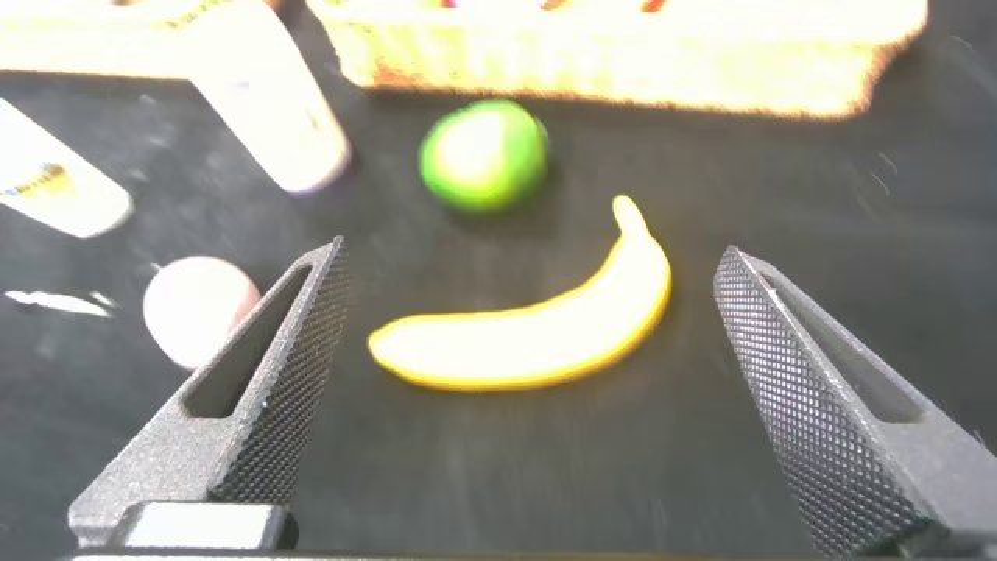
What does the green fruit measure across?
roughly 3.2 inches
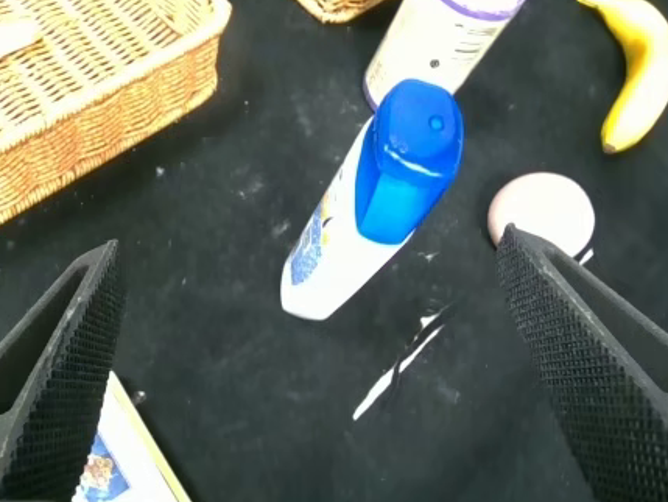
What does the blue cap measure across?
roughly 1.4 inches
